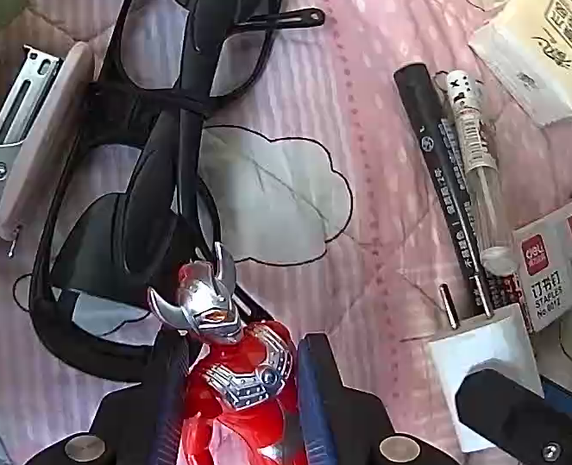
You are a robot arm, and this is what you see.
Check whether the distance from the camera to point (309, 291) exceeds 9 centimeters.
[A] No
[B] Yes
[B] Yes
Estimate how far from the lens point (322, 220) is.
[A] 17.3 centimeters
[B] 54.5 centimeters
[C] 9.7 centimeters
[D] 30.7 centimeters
[A] 17.3 centimeters
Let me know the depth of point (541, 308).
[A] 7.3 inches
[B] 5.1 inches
[A] 7.3 inches
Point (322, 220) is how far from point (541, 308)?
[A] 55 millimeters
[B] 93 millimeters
[B] 93 millimeters
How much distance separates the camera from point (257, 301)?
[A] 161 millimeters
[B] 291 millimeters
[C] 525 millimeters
[A] 161 millimeters
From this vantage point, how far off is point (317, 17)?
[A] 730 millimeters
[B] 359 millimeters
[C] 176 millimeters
[C] 176 millimeters
